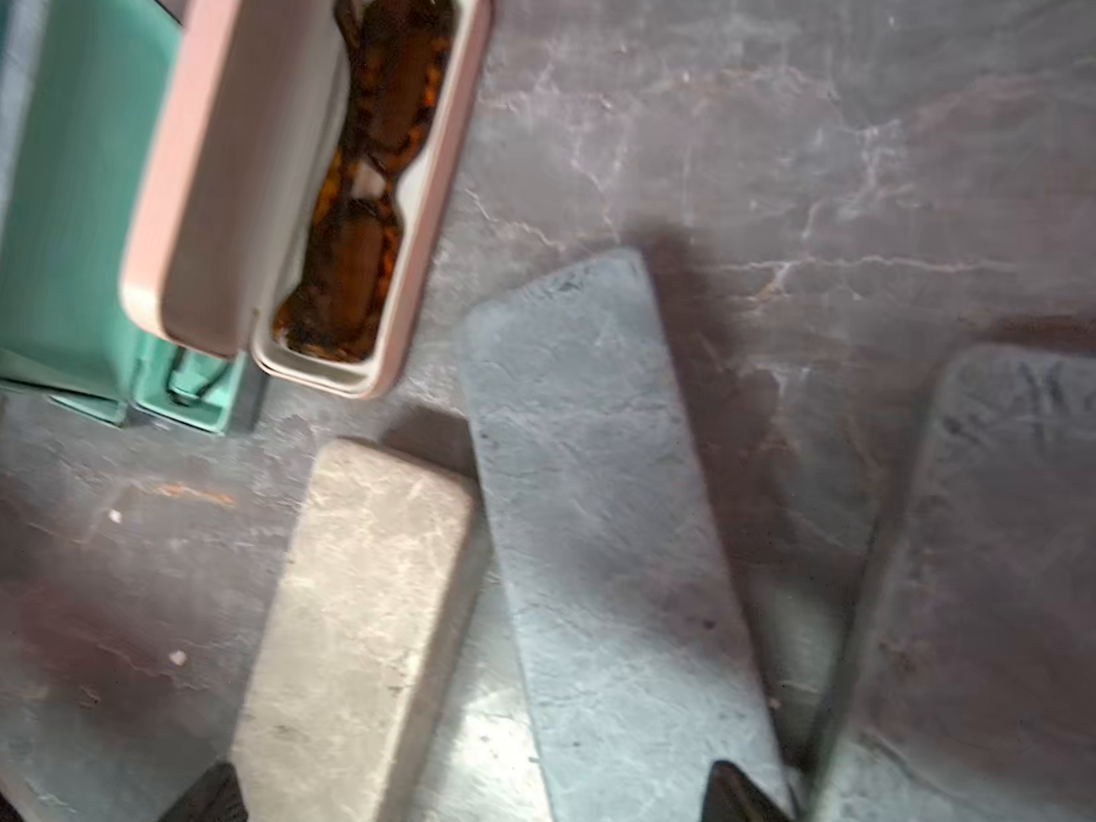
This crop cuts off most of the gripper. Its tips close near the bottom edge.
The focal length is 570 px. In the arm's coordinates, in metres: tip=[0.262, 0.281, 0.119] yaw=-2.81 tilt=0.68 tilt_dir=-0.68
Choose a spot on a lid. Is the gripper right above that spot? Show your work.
Lid: at (251, 118)
Where the gripper would land: (576, 689)
Gap right in the image ≈ -0.104 m
Gap up in the image ≈ 0.175 m
Image right, in the arm's axes = (cos(yaw), sin(yaw)) = (cos(-2.81), sin(-2.81)) = (-0.946, -0.326)
Image up, in the arm's axes = (-sin(yaw), cos(yaw)) = (0.326, -0.946)
Move = gap right * image right + gap up * image up = -0.104 * (-0.946, -0.326) + 0.175 * (0.326, -0.946) = (0.155, -0.132) m
Target = tip + move = (0.262, 0.281) + (0.155, -0.132) = (0.417, 0.149) m
Length of the move = sqrt(0.155^2 + (-0.132)^2) = 0.204 m
Lined up (within 0.02 m)? 0.204 >= 0.02, so no
